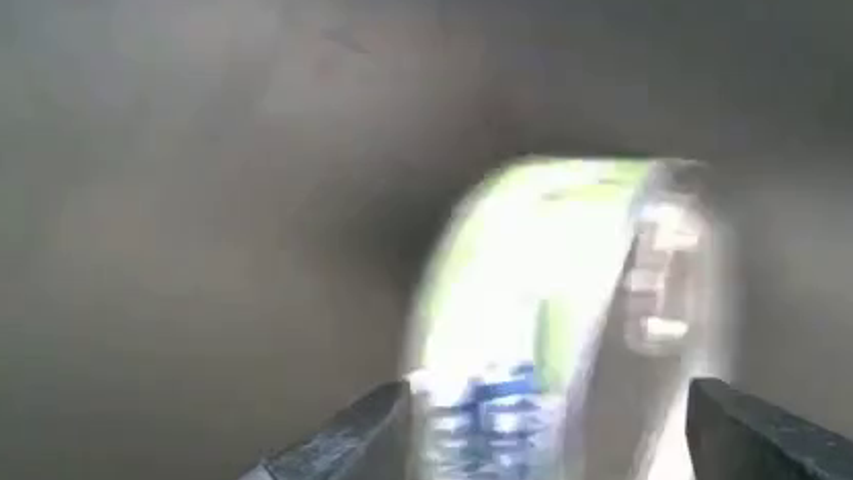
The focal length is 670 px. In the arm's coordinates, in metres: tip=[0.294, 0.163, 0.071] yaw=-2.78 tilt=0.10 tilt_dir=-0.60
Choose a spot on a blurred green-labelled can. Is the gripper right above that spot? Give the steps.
Blurred green-labelled can: at (569, 384)
Going straight down, the gripper lands at: (559, 384)
Gap right in the image ≈ 0.002 m
Gap up in the image ≈ -0.001 m
Image right, in the arm's axes = (cos(yaw), sin(yaw)) = (cos(-2.78), sin(-2.78)) = (-0.935, -0.354)
Image up, in the arm's axes = (-sin(yaw), cos(yaw)) = (0.354, -0.935)
Move = gap right · image right + gap up · image up = 0.002 · (-0.935, -0.354) + (-0.001) · (0.354, -0.935) = (-0.002, 0.000) m
Goal = tip + move = (0.294, 0.163) + (-0.002, 0.000) = (0.292, 0.163) m
Distance to move = √((-0.002)² + 0.000²) = 0.002 m
Lined up (within 0.02 m)? 0.002 < 0.02, so yes
